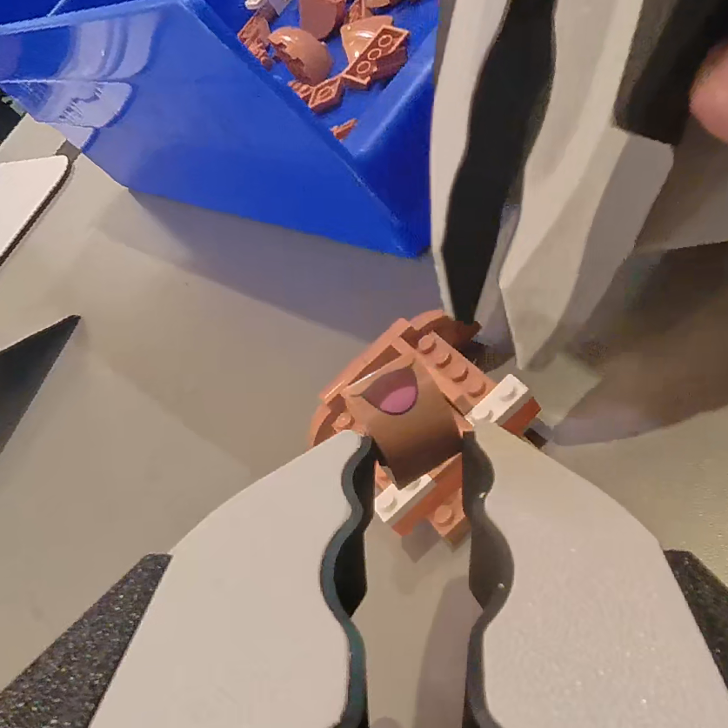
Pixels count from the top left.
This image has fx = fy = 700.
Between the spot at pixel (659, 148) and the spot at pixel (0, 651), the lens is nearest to the spot at pixel (659, 148).
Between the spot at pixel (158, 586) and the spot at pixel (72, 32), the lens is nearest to the spot at pixel (158, 586).
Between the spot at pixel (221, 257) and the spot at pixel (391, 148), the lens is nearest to the spot at pixel (391, 148).
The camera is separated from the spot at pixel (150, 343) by 0.325 m.
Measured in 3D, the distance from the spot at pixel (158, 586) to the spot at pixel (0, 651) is 0.211 m.
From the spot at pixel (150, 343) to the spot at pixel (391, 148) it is 0.160 m.
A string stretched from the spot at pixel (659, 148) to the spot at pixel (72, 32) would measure 0.198 m.
